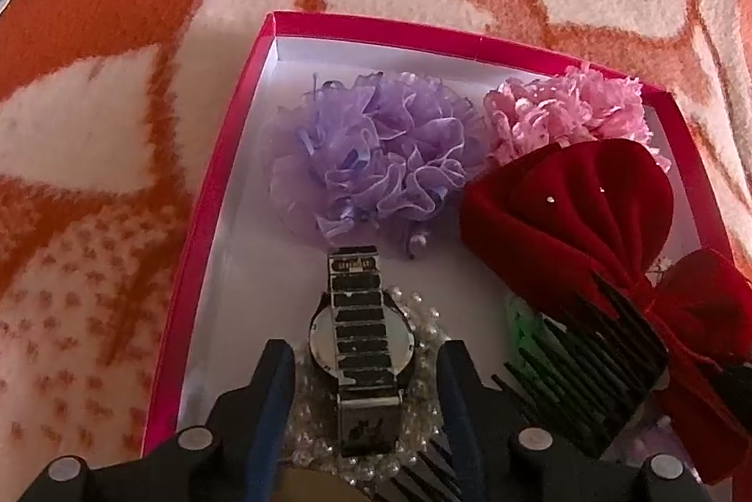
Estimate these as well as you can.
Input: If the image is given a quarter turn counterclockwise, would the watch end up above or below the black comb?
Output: below
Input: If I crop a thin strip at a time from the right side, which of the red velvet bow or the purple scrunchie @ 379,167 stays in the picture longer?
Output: the purple scrunchie
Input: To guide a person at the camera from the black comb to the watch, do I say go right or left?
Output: left
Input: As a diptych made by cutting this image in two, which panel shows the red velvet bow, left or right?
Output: right
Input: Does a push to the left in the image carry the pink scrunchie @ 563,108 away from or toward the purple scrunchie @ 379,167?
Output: toward
